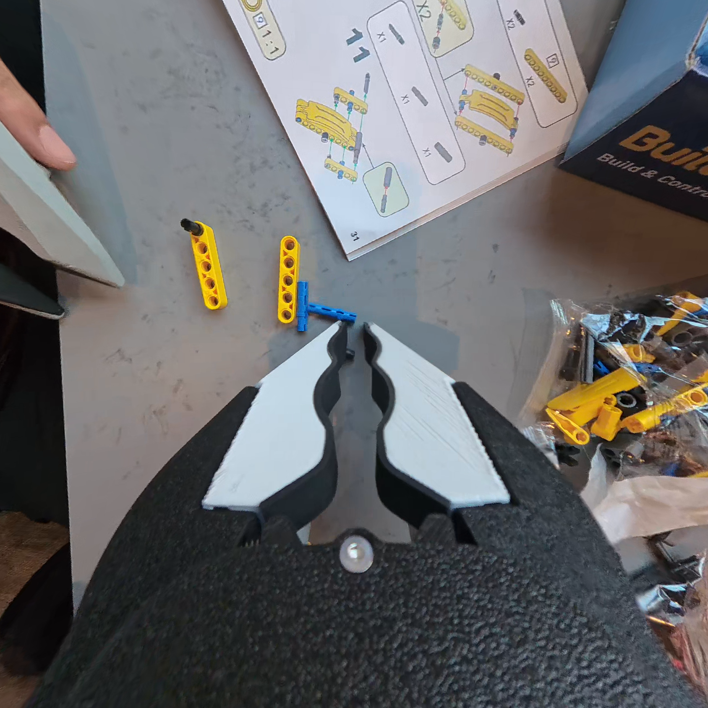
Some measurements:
Prompt: ok so the point at (687, 364) and the point at (694, 653), which one is further away from the camera in this shot
Response: the point at (694, 653)

Prompt: In terms of depth, which comes first from the camera: the point at (381, 279) or the point at (58, 528)?
Response: the point at (381, 279)

Prompt: What distance separates the point at (148, 459) from the camera?
Response: 16.8 cm

Prompt: Work out how far the point at (246, 209) is from the point at (495, 237).
Response: 12.0 cm

Prompt: Give the depth of the point at (246, 209) relative to the camera.
Response: 14.8 cm

Prompt: Q: distance between the point at (687, 364) and the point at (148, 459)?
Response: 26.7 cm

